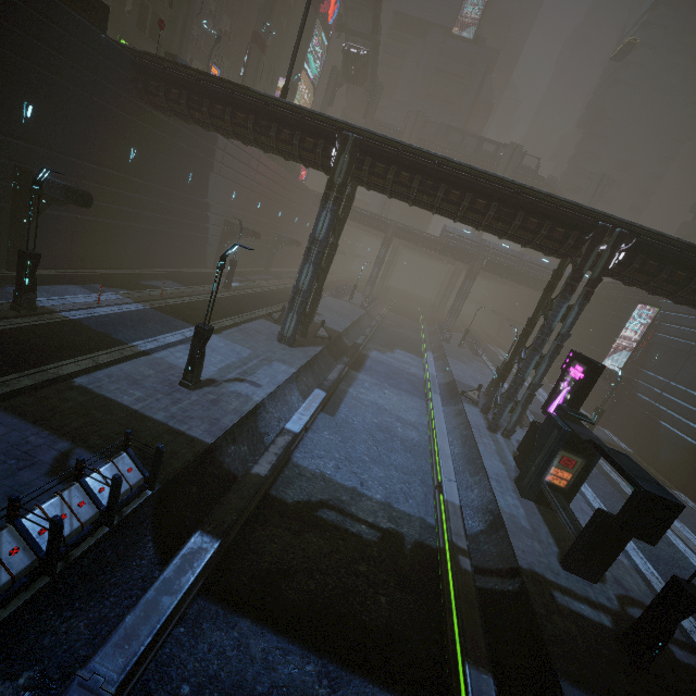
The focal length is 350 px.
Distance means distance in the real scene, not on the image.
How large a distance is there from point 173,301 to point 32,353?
10.2m

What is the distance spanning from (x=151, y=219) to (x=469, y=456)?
25.4 m

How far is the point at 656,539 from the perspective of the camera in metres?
9.58

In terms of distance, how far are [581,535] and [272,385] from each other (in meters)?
12.4

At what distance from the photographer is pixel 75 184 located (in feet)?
60.5

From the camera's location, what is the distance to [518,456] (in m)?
17.5

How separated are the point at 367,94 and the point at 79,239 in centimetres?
5038

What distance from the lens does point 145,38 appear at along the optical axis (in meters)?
29.0

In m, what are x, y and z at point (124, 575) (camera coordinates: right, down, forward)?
(-4.60, 4.69, 7.16)

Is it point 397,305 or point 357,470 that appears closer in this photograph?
point 357,470

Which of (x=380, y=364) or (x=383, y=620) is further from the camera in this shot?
(x=380, y=364)

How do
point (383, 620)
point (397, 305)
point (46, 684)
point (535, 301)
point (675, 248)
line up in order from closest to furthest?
point (46, 684) → point (383, 620) → point (675, 248) → point (535, 301) → point (397, 305)

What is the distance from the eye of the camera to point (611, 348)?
3488 cm

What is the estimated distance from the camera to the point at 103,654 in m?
5.61

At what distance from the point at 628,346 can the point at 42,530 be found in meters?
41.5

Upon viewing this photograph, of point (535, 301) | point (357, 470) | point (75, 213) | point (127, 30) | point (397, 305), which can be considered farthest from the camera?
point (397, 305)

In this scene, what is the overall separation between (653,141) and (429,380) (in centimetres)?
7365

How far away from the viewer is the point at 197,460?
1001 cm

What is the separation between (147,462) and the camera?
29.8ft

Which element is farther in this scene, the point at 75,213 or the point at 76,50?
the point at 75,213

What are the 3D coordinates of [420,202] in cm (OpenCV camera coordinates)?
(383, -769, 1842)

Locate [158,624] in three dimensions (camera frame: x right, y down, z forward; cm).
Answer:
(-340, 496, 623)

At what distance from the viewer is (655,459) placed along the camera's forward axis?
2506 centimetres
